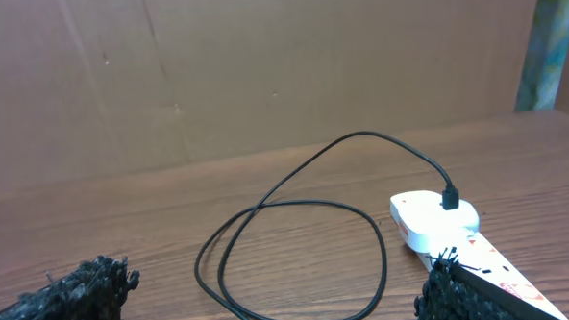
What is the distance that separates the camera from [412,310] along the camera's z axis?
0.912 ft

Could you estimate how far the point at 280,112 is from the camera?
607mm

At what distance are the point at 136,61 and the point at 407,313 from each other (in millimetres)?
569

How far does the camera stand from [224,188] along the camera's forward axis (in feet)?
1.81

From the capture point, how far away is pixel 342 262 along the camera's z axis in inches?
13.62

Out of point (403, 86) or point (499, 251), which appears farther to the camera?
point (403, 86)

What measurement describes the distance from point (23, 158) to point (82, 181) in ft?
0.40

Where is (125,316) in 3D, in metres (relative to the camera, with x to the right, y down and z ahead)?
(-0.172, 0.169, 0.331)

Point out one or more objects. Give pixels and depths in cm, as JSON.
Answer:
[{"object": "table", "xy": [301, 243], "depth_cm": 38.7}]

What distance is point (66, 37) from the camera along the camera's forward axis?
1.774ft

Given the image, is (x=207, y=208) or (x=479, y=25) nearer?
(x=207, y=208)

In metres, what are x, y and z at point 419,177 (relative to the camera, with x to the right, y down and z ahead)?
(0.203, 0.026, 0.472)

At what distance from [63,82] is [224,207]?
396mm

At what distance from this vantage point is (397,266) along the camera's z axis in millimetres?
328

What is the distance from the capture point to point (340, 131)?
2.050ft

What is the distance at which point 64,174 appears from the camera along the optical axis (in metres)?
0.65

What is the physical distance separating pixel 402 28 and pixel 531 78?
27.2 cm

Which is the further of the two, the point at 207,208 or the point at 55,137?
the point at 55,137
